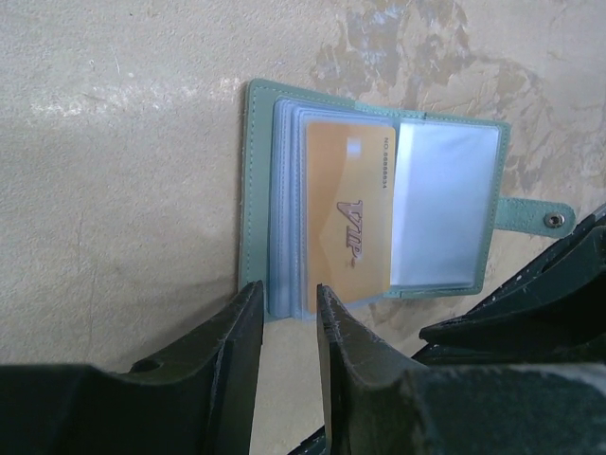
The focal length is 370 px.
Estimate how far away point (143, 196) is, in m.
0.132
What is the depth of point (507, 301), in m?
0.182
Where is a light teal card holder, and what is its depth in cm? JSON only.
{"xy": [509, 213], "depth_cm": 22.1}
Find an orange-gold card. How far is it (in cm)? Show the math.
Location: (350, 156)
Endpoints: (350, 124), (351, 301)
Span in pixels = √((351 − 350)² + (301 − 124)²) = 177 px
Physical span ≈ 8.5 cm
Distance from the camera = focal length × physical span / span in pixels = 370 × 8.5 / 177 = 17.8 cm
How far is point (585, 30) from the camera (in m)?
0.326
